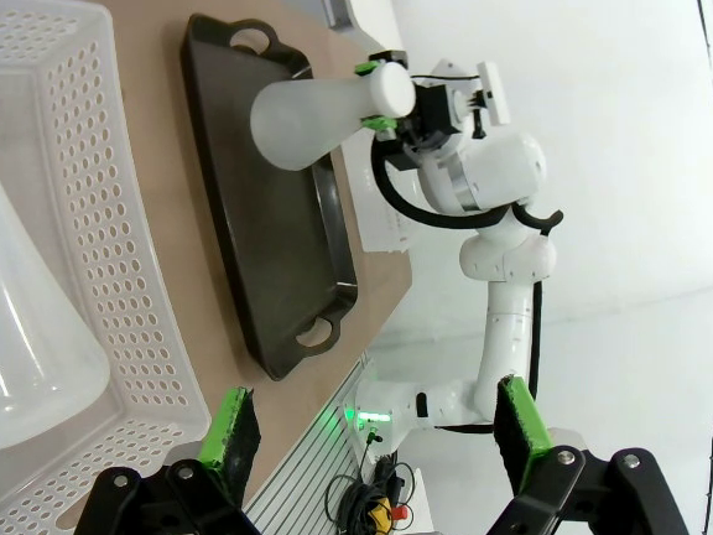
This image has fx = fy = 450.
Input: What's the z-distance of the spot at pixel (576, 482) from the camera?
a: 0.13 metres
b: 0.09 metres
c: 0.18 metres
Output: b
Input: The spot at pixel (603, 53) closer than 0.85 metres to the lens?
a: No
b: Yes
Output: a
Input: Depth reading at the spot at pixel (350, 6)?
a: 0.97 metres
b: 1.47 metres
Output: a
Input: Compared with the spot at pixel (526, 82), is the spot at pixel (50, 278) farther from the camera?
a: Yes
b: No
Output: b
Input: How far away from the viewer does the spot at pixel (109, 523) sit?
a: 0.03 metres
b: 0.12 metres
c: 0.05 metres
d: 0.08 metres
Output: d
Input: What distance is there between the spot at pixel (526, 82) and the spot at pixel (603, 53)?
a: 0.33 metres
b: 0.16 metres
Output: a
Input: please estimate depth for the spot at pixel (279, 320)
a: 0.24 metres
b: 0.75 metres
c: 0.51 metres
d: 0.35 metres
Output: c
